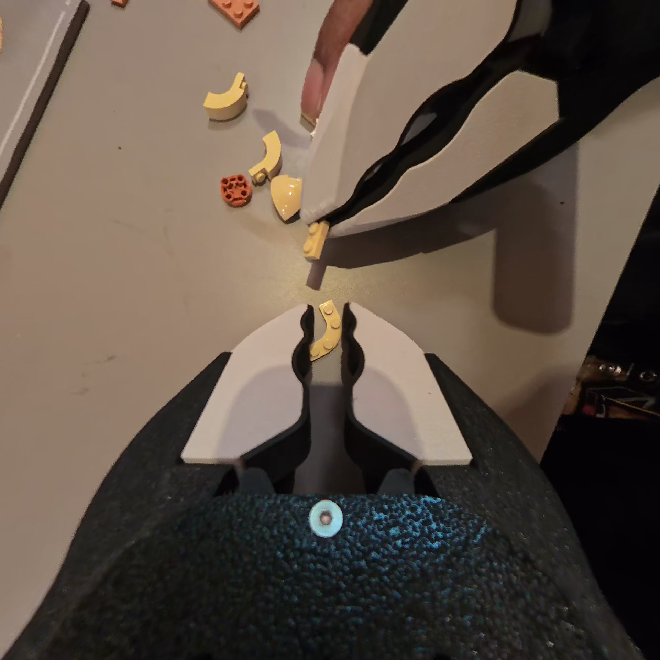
distance camera to the curved tan plate at pixel x=333, y=334 = 145 mm
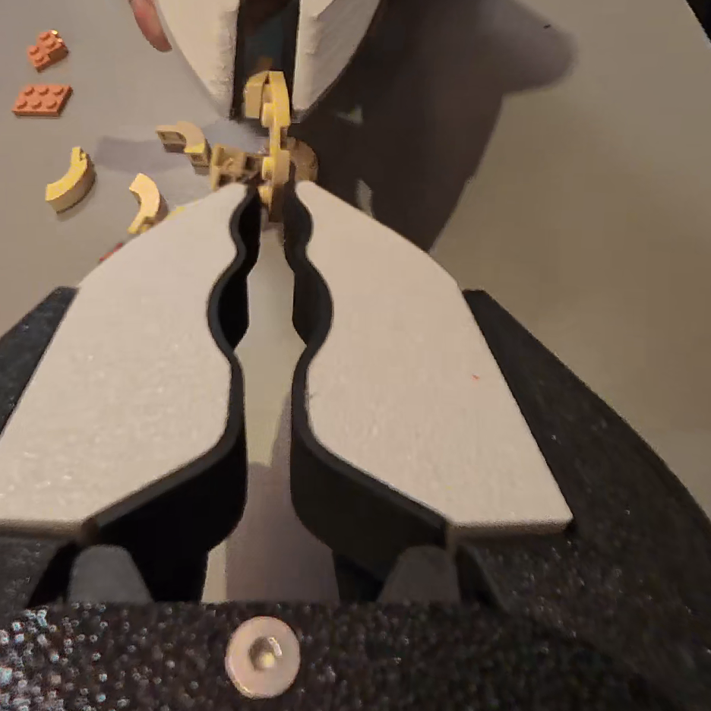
distance camera to the surface at x=631, y=295 = 183 mm
